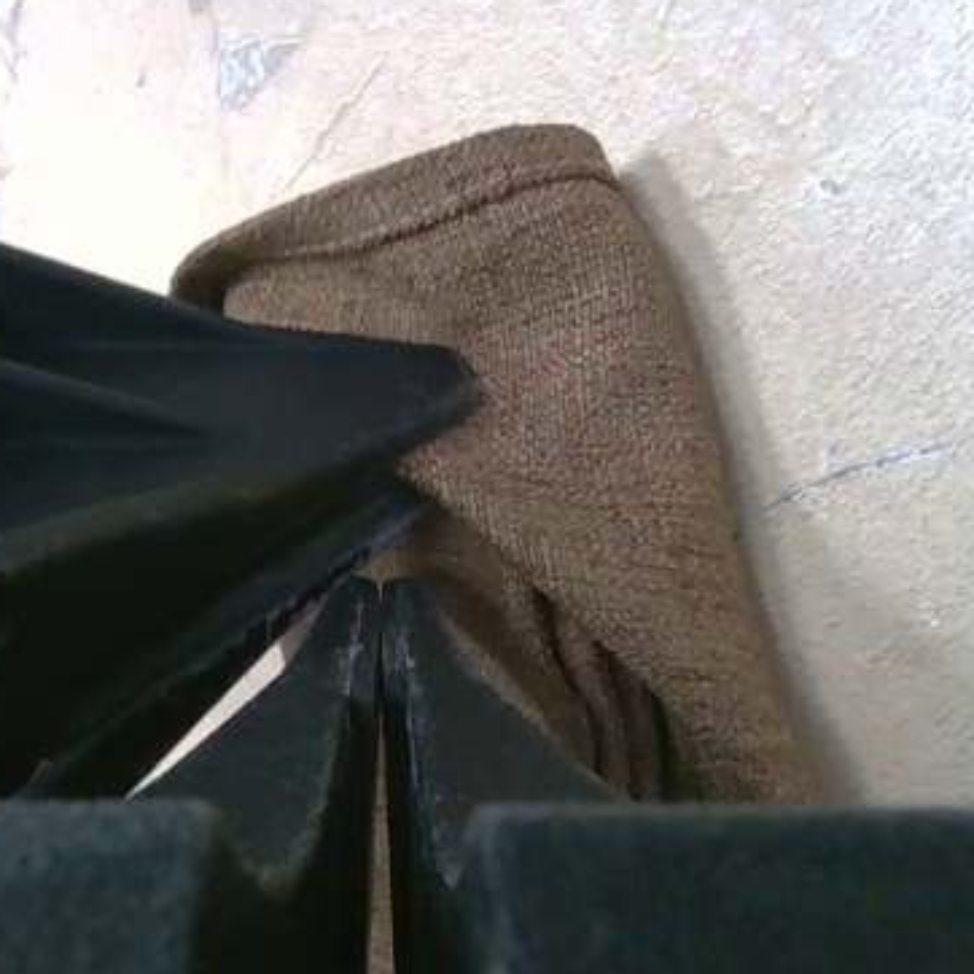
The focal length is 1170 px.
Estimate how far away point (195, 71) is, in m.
0.244
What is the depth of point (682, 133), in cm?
15.2
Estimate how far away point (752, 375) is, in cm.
14.6
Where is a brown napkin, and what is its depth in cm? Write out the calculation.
Location: (477, 251)
Endpoints: (355, 178), (815, 785)
Apparent size = √((815 − 355)² + (785 − 178)²) = 762 px
Actual size ≈ 9.5 cm
Distance = focal length × actual size ÷ apparent size = 1170 × 9.5 ÷ 762 = 14.6 cm
